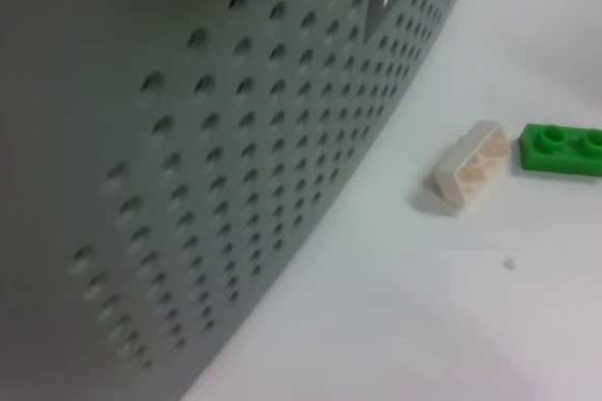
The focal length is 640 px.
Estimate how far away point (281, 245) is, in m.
0.188
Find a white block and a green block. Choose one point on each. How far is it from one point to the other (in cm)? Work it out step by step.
White block: at (471, 166), depth ≈ 23.5 cm
Green block: at (559, 149), depth ≈ 24.3 cm
Difference across the image ≈ 3.6 cm
Depth difference = 24.3 − 23.5 = 0.8 cm
Straight-line distance = √(difference across the image² + depth difference²) = √(3.6² + 0.8²) = 3.7 cm
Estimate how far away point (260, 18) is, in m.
0.107
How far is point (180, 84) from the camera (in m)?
0.096
